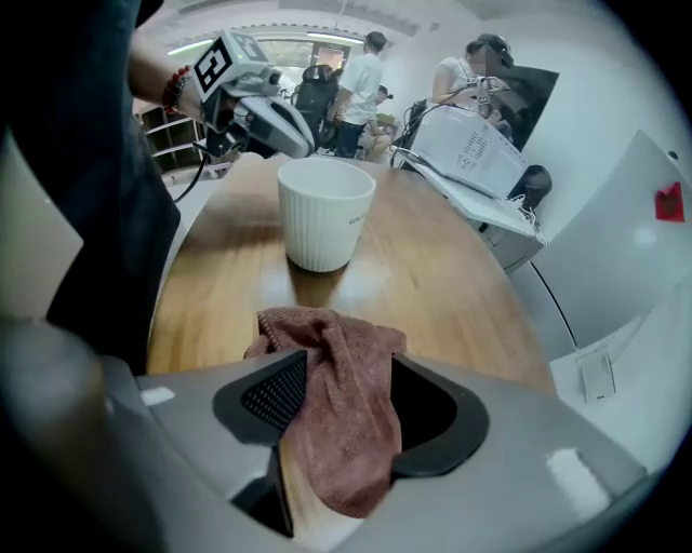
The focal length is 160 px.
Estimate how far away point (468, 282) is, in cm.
24.4
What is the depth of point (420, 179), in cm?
49.8
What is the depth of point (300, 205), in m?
0.132
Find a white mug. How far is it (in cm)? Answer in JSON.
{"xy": [332, 224], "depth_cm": 14.3}
